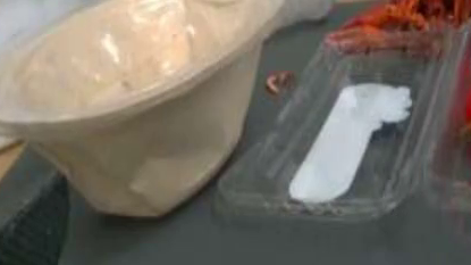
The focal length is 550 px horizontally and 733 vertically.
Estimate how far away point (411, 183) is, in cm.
24.7
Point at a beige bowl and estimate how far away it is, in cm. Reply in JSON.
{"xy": [99, 117], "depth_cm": 22.7}
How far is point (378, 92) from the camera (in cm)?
36.6
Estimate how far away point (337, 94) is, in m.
0.379
